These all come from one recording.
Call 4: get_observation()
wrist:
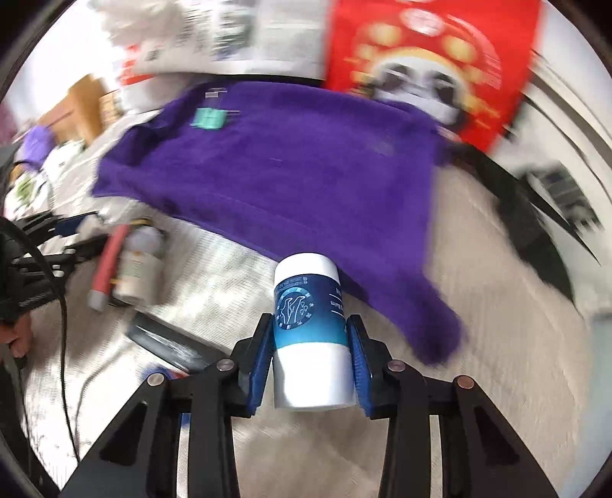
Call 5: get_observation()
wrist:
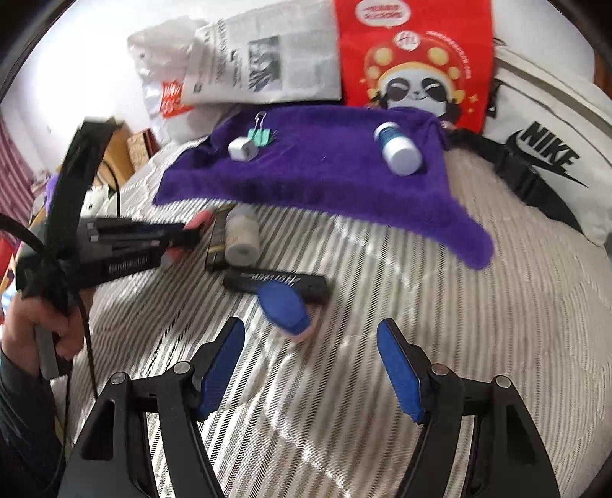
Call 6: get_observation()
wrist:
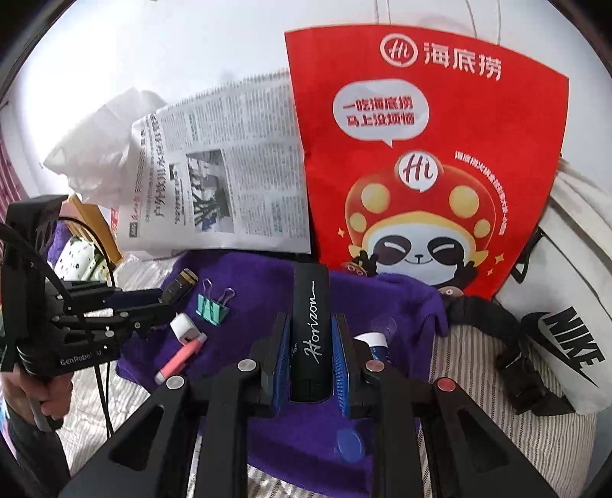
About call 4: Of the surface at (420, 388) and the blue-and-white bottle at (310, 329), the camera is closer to the surface at (420, 388).
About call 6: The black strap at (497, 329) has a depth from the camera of 7.7 in.
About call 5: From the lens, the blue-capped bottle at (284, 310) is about 4.9 in away.
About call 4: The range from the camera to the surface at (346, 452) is 3.9 in.
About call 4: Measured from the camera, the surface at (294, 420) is 4.3 in away.
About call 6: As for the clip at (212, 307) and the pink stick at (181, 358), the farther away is the clip.
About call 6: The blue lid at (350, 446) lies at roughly 5.2 in from the camera.
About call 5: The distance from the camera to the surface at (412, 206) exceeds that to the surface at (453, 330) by 1.4 in.
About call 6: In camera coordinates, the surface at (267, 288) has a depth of 11.3 in.
